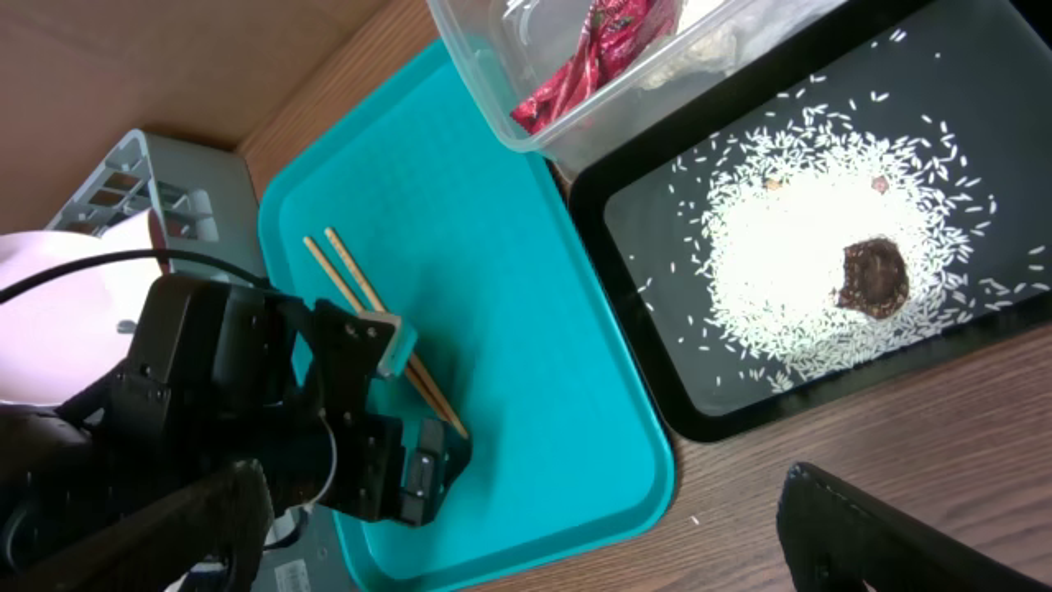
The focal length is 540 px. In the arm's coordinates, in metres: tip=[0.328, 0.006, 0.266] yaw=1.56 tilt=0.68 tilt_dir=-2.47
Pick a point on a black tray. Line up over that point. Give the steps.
Black tray: pixel (988, 84)
Where the gripper would land: (719, 382)
Offset right in the image ≈ 0.139 m
Offset up in the image ≈ 0.164 m
Image right, in the arm's axes = (cos(yaw), sin(yaw)) = (cos(1.56), sin(1.56)) = (0.011, 1.000)
Image up, in the arm's axes = (-sin(yaw), cos(yaw)) = (-1.000, 0.011)
Move = offset right × image right + offset up × image up = 0.139 × (0.011, 1.000) + 0.164 × (-1.000, 0.011) = (-0.162, 0.141) m
Goal = tip + move = (0.328, 0.006) + (-0.162, 0.141) = (0.166, 0.147) m
Length of the move = √((-0.162)² + 0.141²) = 0.215 m
Lined up already (within 0.02 m)? 0.215 ≥ 0.02, so no
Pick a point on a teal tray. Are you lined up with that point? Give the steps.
Teal tray: pixel (439, 204)
Where the gripper would land: (719, 382)
Offset right in the image ≈ -0.223 m
Offset up in the image ≈ 0.139 m
Image right, in the arm's axes = (cos(yaw), sin(yaw)) = (cos(1.56), sin(1.56)) = (0.011, 1.000)
Image up, in the arm's axes = (-sin(yaw), cos(yaw)) = (-1.000, 0.011)
Move = offset right × image right + offset up × image up = -0.223 × (0.011, 1.000) + 0.139 × (-1.000, 0.011) = (-0.141, -0.221) m
Goal = tip + move = (0.328, 0.006) + (-0.141, -0.221) = (0.187, -0.215) m
Length of the move = √((-0.141)² + (-0.221)²) = 0.262 m
Lined up (within 0.02 m)? 0.262 ≥ 0.02, so no
